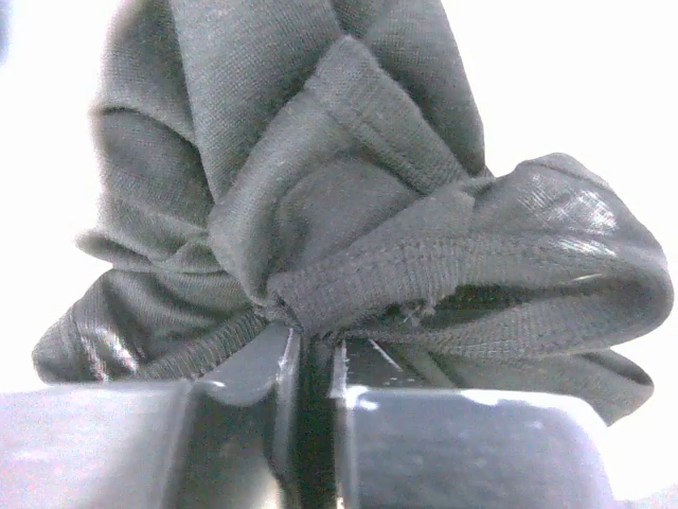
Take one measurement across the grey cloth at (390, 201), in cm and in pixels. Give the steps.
Physical span ≈ 14.8 cm
Edge pixels: (102, 180), (635, 220)
Span in the image = √((635 − 102)² + (220 − 180)²) = 534 px
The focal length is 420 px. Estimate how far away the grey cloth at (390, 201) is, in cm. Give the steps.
Distance = focal length × physical span / span in the image = 420 × 14.8 / 534 = 11.6 cm
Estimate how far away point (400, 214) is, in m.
0.107
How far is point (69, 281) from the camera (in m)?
0.166
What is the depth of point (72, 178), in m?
0.151
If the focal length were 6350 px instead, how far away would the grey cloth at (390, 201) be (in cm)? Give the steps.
Distance = focal length × physical span / span in the image = 6350 × 14.8 / 534 = 176.0 cm
